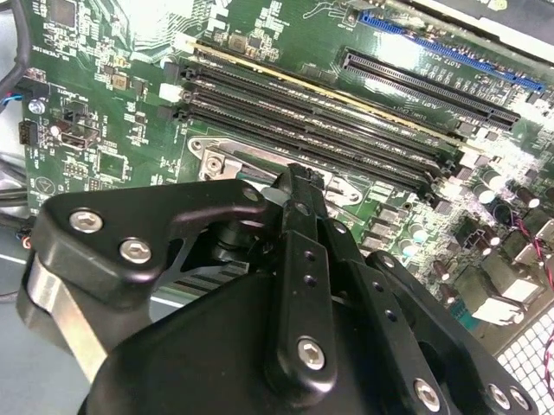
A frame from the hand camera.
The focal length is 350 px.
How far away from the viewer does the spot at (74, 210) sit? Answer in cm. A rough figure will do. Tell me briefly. Depth: 7 cm.
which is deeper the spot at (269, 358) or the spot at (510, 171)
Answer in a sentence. The spot at (510, 171) is further.
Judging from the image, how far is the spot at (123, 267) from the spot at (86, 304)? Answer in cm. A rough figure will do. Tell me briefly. 1 cm
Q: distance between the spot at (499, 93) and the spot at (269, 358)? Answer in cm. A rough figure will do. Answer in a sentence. My estimate is 17 cm.
